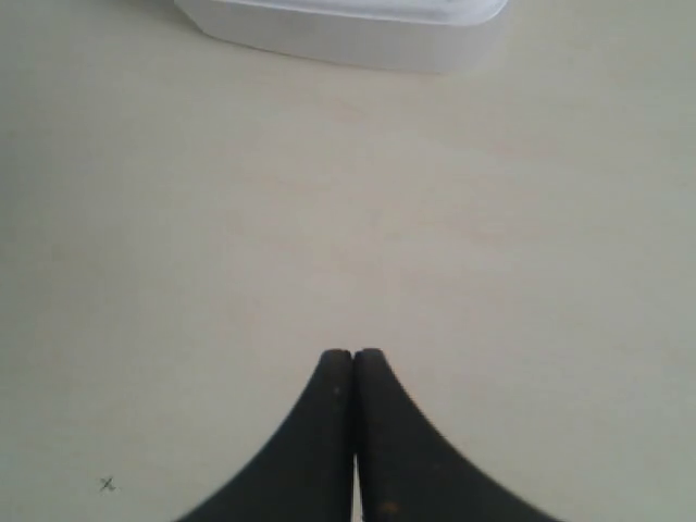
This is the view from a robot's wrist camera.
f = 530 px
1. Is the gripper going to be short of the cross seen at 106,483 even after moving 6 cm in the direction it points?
yes
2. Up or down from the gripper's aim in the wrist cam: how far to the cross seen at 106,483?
15.7 cm down in the tool frame.
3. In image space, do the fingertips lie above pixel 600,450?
Yes.
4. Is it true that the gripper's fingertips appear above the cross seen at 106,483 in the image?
Yes.
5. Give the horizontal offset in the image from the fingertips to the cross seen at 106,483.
13.3 cm left, roughly.
